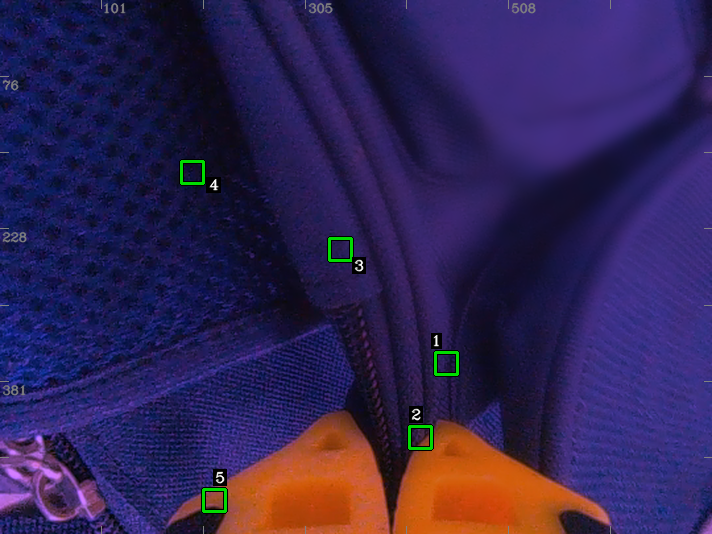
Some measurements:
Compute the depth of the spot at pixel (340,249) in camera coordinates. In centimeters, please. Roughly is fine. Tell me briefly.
Roughly 8 cm.
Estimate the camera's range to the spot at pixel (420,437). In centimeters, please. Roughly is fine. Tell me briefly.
Estimated at 8 cm.
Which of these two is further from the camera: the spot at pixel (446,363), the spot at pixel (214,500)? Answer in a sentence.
It's the spot at pixel (446,363).
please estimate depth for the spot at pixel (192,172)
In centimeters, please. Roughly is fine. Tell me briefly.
Maybe 9 cm.
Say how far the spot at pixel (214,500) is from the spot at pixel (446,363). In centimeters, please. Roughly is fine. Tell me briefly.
About 4 cm.
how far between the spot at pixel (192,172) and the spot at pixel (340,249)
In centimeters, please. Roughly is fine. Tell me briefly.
~3 cm
